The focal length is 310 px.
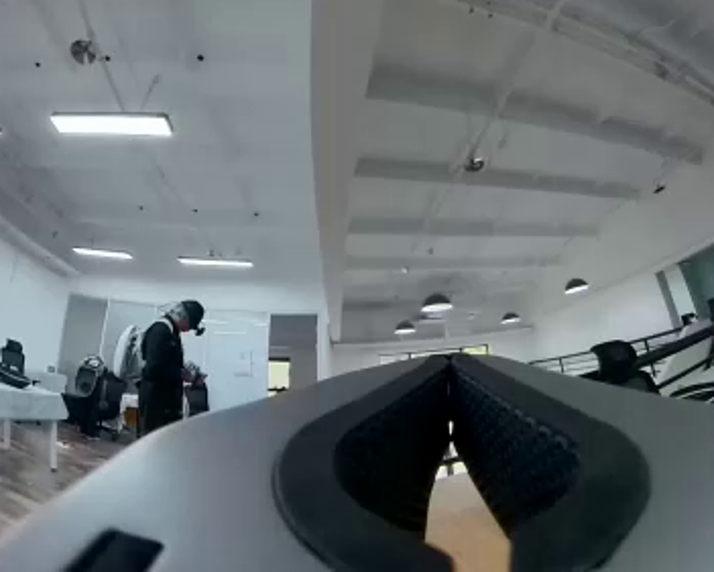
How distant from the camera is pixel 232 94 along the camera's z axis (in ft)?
9.169

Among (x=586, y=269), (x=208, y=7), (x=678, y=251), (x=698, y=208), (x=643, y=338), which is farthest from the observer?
(x=586, y=269)

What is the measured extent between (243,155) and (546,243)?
235.67 inches

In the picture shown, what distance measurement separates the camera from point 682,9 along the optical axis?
91.3cm

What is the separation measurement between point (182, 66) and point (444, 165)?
10.648ft

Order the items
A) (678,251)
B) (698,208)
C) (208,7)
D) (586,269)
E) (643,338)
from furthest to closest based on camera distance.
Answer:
(586,269) > (643,338) > (678,251) > (698,208) > (208,7)

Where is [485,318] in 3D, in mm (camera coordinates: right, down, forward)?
(3351, 980, 7902)

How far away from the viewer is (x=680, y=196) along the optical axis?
3440 mm

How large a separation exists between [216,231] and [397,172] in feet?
11.903

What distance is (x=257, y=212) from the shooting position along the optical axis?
16.532 feet

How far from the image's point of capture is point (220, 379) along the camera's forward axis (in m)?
5.745

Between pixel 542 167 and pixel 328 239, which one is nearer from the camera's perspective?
pixel 328 239

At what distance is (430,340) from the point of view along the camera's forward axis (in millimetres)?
7975

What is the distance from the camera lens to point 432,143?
133.48 inches

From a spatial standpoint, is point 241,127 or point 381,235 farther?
point 381,235

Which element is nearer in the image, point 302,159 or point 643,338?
point 302,159

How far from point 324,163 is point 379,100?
1617 millimetres

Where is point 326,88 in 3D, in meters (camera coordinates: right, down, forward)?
(-0.154, -0.735, 1.050)

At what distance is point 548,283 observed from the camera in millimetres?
6892

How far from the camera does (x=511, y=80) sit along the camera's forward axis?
85.04 inches

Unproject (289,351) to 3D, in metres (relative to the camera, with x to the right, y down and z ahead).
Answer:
(-1.292, 1.253, 6.252)

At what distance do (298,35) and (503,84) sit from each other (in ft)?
6.620

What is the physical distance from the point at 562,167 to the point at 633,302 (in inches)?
152.27
